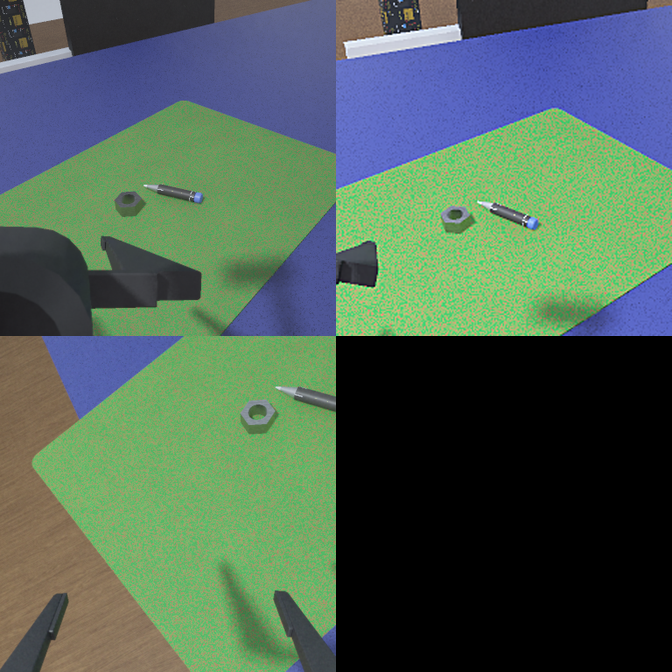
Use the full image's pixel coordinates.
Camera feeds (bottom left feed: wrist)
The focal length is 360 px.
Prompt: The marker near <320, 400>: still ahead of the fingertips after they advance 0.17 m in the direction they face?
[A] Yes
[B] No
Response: A

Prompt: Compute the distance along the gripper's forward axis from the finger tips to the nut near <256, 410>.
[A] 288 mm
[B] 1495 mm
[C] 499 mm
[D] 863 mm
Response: A

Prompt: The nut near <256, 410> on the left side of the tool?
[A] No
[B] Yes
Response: A

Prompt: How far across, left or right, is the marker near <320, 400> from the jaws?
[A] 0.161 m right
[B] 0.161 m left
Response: A

